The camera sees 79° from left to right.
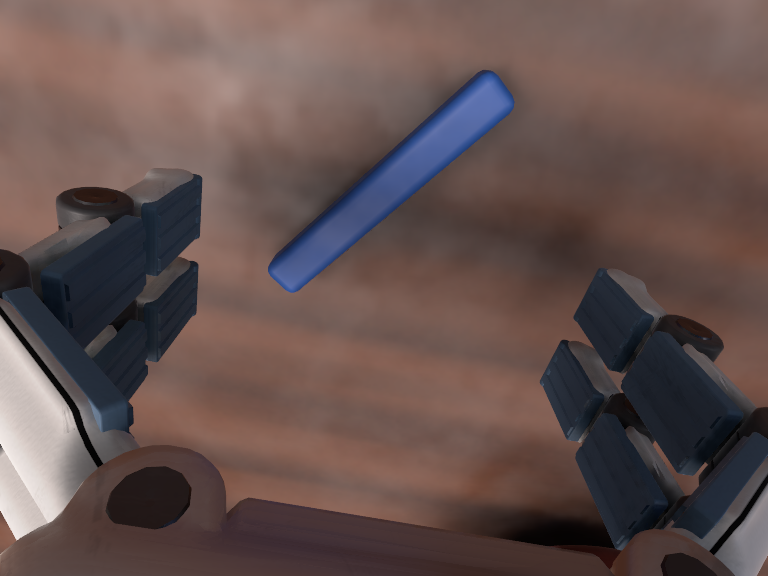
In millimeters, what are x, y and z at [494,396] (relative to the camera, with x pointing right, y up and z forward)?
(53, -52, 224)

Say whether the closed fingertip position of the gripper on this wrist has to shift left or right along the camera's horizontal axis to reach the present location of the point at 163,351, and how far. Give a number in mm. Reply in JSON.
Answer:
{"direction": "left", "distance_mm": 64}

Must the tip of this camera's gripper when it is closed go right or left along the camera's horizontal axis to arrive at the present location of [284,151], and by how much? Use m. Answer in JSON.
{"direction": "left", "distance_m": 0.040}

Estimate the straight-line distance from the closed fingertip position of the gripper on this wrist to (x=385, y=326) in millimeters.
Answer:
63

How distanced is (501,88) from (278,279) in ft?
0.346

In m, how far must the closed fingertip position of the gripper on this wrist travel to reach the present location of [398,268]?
0.047

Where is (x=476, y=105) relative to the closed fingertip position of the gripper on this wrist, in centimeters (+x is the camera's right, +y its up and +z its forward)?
(2.8, 5.9, 0.1)

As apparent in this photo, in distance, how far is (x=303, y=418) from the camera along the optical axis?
237 mm

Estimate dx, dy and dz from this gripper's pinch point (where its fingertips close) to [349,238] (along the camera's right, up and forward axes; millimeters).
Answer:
(-15, 19, 24)

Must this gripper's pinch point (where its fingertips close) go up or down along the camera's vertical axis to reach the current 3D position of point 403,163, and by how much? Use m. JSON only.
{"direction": "up", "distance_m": 0.043}

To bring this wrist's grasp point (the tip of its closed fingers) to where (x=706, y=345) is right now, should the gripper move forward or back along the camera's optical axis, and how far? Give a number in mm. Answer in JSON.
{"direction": "back", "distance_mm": 38}

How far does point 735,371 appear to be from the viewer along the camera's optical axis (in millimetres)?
210

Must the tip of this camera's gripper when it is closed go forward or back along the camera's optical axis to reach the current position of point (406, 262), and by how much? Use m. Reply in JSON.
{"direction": "forward", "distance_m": 0.045}

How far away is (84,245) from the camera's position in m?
0.087

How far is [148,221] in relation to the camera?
0.357ft

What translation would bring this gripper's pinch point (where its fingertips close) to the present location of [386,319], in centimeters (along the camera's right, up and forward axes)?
(-0.1, -1.4, 5.8)

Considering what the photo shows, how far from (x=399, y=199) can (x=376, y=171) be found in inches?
0.50

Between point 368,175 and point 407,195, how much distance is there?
0.016 m

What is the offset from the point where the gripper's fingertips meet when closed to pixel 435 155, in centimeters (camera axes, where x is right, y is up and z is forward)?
(1.5, 4.5, 0.9)

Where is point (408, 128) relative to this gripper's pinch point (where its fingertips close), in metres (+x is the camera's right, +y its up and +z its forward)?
(0.007, 0.059, 0.020)
